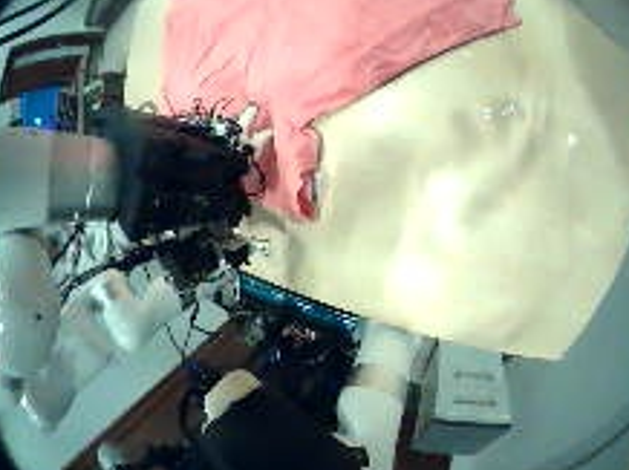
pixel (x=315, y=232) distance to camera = 0.34 metres.
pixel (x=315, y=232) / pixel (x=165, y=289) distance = 0.35 metres.
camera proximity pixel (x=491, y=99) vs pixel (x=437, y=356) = Pixel (x=491, y=99).
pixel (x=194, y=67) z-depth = 0.31 metres.
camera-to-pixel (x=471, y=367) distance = 0.84 metres.
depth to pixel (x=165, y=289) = 0.41 metres.
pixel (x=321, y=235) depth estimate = 0.34 metres.
